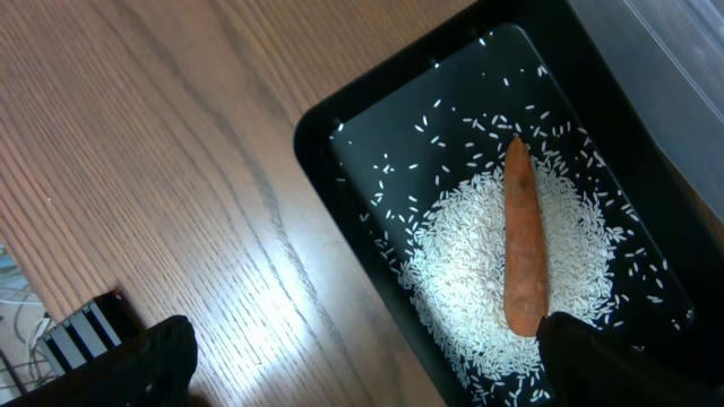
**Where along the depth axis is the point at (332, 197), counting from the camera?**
0.256 m

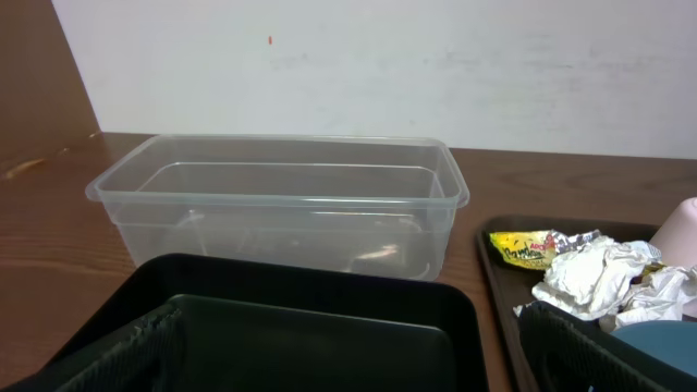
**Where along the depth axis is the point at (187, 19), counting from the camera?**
0.551 m

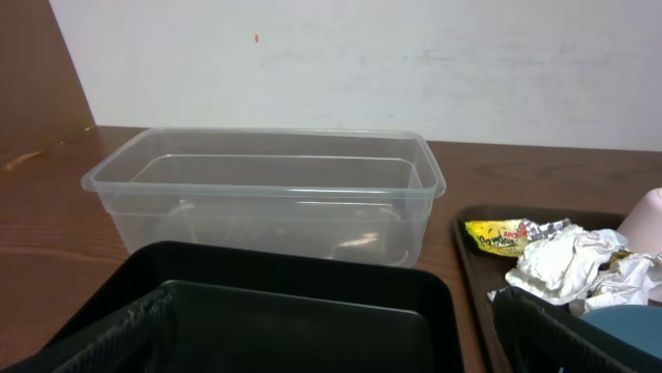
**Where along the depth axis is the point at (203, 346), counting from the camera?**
0.258 m

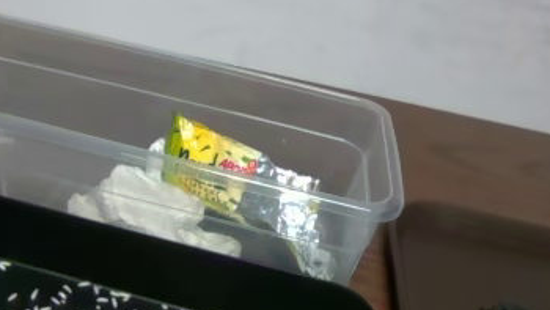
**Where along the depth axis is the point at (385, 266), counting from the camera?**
0.371 m

